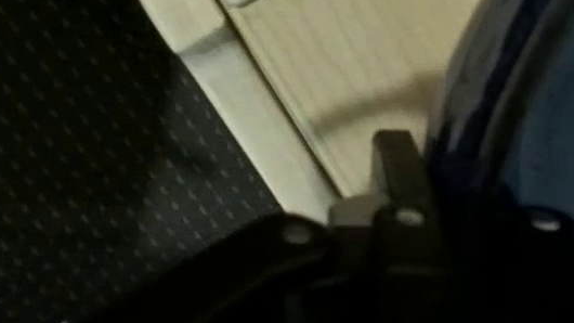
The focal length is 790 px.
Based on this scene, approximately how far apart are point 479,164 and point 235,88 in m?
0.12

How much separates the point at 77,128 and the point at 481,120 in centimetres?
90.4

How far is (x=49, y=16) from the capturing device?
3.087 ft

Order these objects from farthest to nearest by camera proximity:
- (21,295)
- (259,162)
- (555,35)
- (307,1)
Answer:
1. (21,295)
2. (259,162)
3. (307,1)
4. (555,35)

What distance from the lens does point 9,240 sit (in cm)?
103.4

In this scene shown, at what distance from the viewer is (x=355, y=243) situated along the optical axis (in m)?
0.13

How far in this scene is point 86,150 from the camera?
3.325ft

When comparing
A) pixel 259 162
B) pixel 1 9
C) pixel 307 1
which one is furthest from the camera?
pixel 1 9

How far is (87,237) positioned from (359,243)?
969 mm

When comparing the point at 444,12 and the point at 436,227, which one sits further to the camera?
the point at 444,12

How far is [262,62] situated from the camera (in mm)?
226

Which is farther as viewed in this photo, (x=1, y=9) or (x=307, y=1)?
(x=1, y=9)

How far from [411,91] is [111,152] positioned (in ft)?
2.71

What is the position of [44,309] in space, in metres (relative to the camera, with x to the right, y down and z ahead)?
(-0.320, 0.194, 1.079)

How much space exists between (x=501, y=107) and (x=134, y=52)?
87.3 centimetres

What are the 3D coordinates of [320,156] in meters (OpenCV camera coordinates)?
(0.010, -0.002, 0.241)

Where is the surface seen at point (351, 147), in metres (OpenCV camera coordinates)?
(0.020, -0.004, 0.241)

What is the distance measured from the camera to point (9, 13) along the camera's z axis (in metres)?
0.93

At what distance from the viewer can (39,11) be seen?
93.6cm

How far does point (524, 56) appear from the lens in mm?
146

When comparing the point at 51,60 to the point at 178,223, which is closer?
the point at 51,60

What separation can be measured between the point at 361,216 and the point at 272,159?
12.8 cm

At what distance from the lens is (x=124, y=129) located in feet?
3.33
